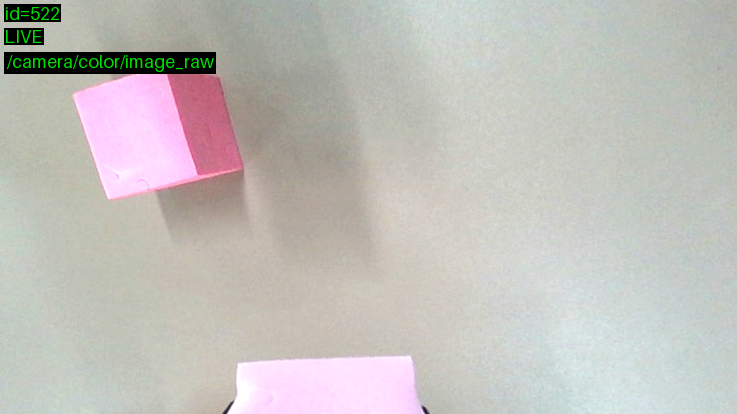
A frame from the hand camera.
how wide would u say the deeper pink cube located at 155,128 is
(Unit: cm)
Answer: 8.2 centimetres or so.
